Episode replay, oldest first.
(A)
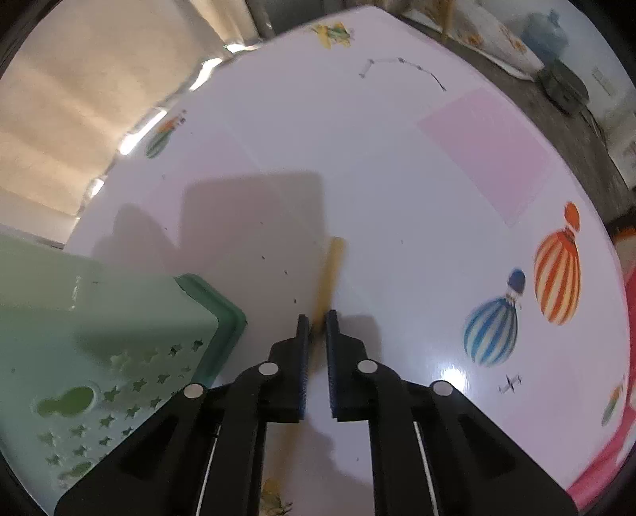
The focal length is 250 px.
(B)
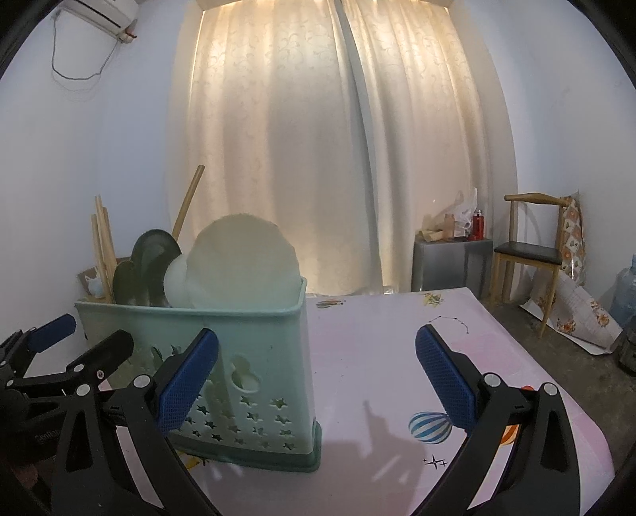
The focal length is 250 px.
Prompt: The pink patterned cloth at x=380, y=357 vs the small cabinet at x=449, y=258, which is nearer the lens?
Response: pink patterned cloth

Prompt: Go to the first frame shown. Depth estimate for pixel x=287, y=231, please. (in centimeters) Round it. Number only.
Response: 17

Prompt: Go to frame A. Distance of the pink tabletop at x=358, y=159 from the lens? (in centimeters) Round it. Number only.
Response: 17

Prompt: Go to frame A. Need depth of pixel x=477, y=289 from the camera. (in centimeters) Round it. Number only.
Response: 15

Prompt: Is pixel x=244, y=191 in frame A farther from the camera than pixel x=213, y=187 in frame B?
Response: No

